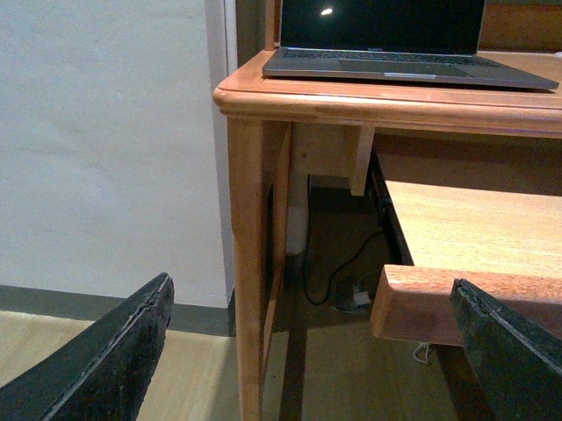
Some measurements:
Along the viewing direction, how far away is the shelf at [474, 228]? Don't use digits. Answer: Eleven inches
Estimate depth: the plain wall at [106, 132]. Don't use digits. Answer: Twenty-six inches
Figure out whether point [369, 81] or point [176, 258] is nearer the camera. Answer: Point [369, 81]
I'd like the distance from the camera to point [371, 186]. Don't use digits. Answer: Fourteen inches
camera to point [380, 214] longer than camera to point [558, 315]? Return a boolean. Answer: True
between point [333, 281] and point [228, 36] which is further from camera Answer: Point [333, 281]
